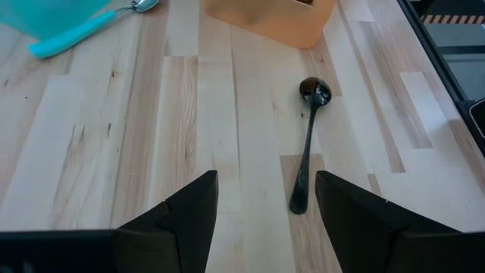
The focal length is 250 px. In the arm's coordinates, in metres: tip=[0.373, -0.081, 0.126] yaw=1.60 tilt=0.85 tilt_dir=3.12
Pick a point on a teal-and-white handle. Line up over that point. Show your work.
Teal-and-white handle: pixel (51, 46)
Going straight down, the gripper lands at: (247, 229)
Offset right in the image ≈ -0.240 m
Offset up in the image ≈ 0.206 m
Image right, in the arm's axes = (cos(yaw), sin(yaw)) = (cos(1.60), sin(1.60)) = (-0.029, 1.000)
Image up, in the arm's axes = (-sin(yaw), cos(yaw)) = (-1.000, -0.029)
Move = offset right × image right + offset up × image up = -0.240 × (-0.029, 1.000) + 0.206 × (-1.000, -0.029) = (-0.199, -0.246) m
New position = tip + move = (0.373, -0.081) + (-0.199, -0.246) = (0.174, -0.327) m
Distance to move = √((-0.199)² + (-0.246)²) = 0.316 m
Already lined up (within 0.02 m)? 0.316 ≥ 0.02, so no
